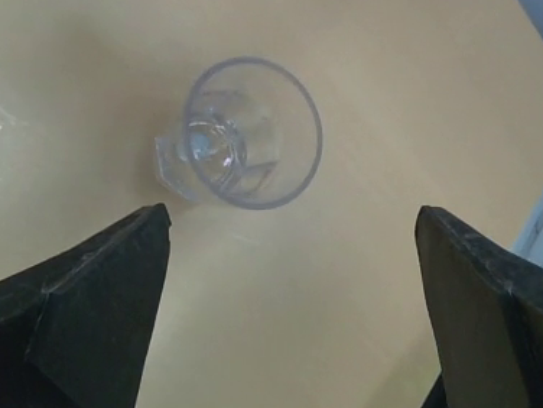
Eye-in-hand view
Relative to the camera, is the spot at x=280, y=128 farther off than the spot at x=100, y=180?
Yes.
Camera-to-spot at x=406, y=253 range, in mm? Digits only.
347
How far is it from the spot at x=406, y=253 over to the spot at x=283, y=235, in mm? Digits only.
88
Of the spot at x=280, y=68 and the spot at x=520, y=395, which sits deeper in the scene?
spot at x=280, y=68
